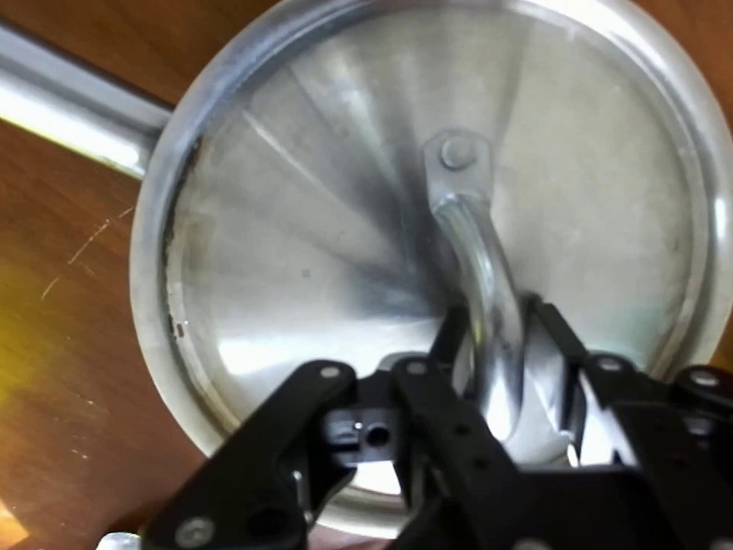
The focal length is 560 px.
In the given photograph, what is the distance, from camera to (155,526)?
8.2cm

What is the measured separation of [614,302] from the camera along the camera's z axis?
0.591 feet

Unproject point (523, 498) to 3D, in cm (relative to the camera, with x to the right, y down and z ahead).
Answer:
(2.2, 3.1, 7.7)

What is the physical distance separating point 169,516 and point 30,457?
25.4 centimetres

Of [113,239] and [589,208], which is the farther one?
[113,239]

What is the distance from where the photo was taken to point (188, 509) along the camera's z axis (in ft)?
0.28

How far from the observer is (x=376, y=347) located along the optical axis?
0.589ft

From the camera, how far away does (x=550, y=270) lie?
17.4cm

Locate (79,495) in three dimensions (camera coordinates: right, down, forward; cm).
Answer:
(-14.9, 11.5, 30.0)

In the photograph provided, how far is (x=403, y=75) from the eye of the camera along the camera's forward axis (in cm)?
15.8

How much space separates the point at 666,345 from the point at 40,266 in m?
0.26

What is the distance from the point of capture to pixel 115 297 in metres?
0.26

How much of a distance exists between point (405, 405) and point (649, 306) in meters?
0.11

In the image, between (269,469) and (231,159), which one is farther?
(231,159)

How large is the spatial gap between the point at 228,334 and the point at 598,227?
122 millimetres

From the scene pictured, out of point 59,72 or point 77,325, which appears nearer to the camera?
point 59,72

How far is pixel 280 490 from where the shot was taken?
0.291 ft

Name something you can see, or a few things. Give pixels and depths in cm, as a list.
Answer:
- lid (269, 253): 17.3 cm
